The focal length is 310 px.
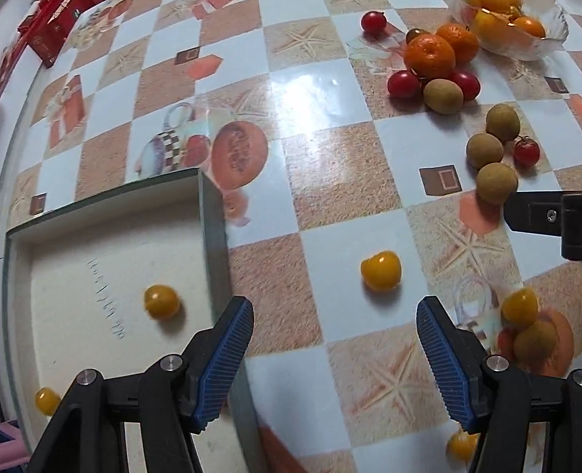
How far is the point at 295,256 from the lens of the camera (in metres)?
0.178

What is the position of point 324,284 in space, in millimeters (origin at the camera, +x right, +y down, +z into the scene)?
(19, 27, 171)

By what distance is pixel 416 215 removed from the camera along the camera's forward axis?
0.172 metres

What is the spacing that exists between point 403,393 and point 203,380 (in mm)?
121

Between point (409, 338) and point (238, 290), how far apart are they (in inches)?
3.94

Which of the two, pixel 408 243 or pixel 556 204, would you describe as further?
pixel 408 243

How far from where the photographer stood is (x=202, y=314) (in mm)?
175

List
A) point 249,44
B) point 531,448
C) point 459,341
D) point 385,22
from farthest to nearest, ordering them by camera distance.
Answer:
point 249,44
point 385,22
point 531,448
point 459,341

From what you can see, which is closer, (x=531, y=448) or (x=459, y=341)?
(x=459, y=341)

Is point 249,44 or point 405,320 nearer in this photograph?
point 405,320

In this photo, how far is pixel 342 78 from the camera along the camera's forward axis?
207mm

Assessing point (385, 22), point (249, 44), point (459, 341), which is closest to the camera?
point (459, 341)

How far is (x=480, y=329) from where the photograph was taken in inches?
5.84

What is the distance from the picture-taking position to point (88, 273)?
194mm

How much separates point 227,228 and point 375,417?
14.1cm

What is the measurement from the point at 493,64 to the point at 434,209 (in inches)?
6.16

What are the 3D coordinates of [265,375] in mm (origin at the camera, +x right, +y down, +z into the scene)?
(-16, 78, 163)

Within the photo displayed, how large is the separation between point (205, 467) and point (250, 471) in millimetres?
55

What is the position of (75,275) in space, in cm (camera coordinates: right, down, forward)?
(-16.7, 3.2, 19.6)

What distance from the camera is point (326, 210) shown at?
0.596 feet

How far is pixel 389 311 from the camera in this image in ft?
0.528

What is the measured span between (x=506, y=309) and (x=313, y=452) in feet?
0.445

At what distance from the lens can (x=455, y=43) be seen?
6.83 inches
